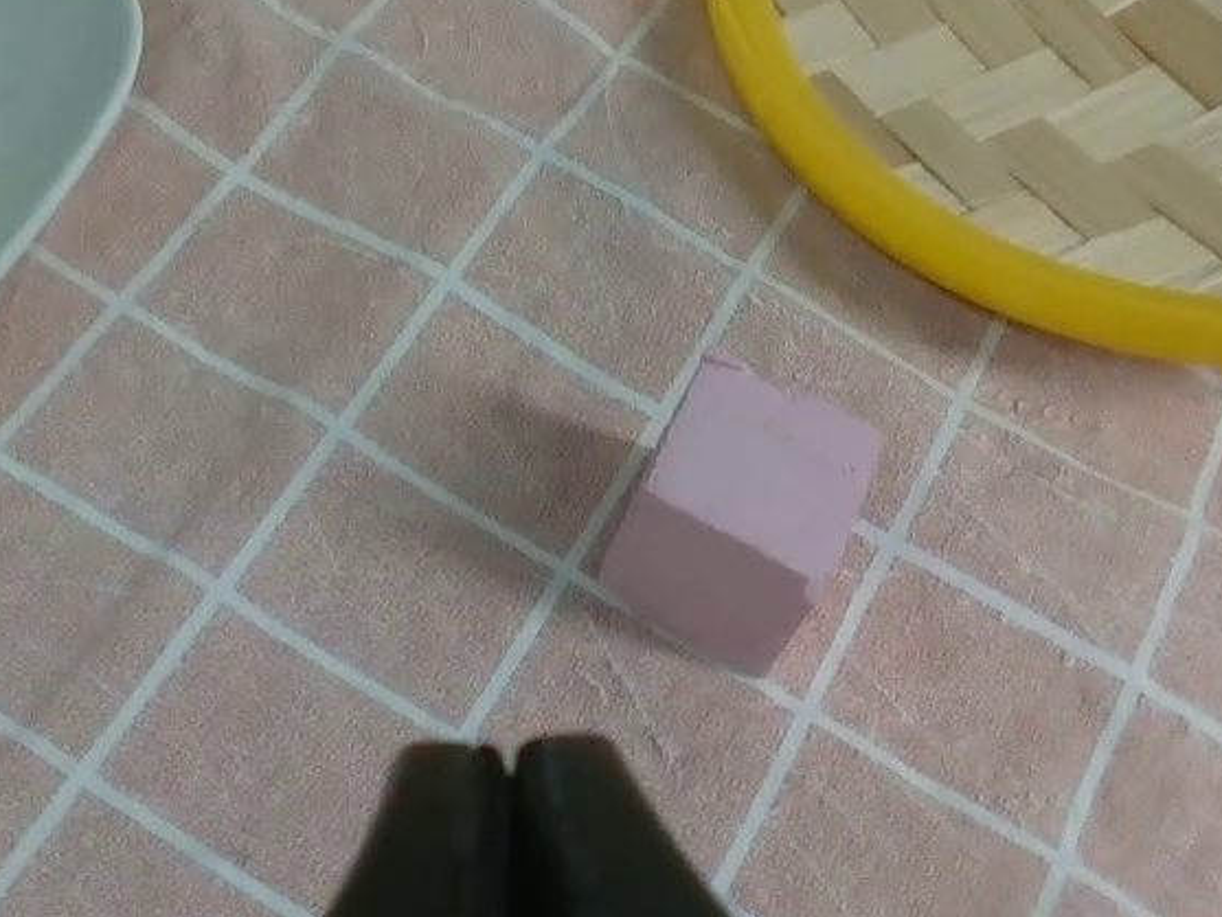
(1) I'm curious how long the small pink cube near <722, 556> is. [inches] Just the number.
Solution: 1.9
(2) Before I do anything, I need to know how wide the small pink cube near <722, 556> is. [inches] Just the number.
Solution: 1.3
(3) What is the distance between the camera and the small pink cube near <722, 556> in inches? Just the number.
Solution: 12.8
